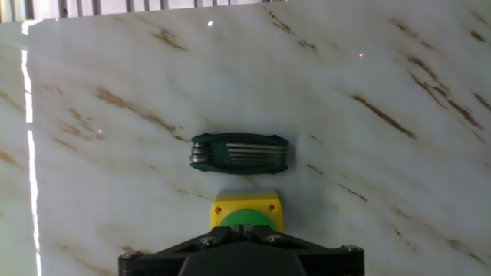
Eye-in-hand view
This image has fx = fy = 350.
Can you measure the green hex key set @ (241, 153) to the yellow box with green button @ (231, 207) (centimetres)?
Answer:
roughly 6.8 cm
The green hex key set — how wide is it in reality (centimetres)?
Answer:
Looks like 4.6 cm.
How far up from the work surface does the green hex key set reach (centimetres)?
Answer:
It's 2.0 cm tall.
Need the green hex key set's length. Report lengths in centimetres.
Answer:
About 10.7 cm, I think.
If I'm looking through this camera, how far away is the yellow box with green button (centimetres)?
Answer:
Its depth is about 35.1 cm.
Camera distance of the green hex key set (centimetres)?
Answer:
It's 39.4 cm away.
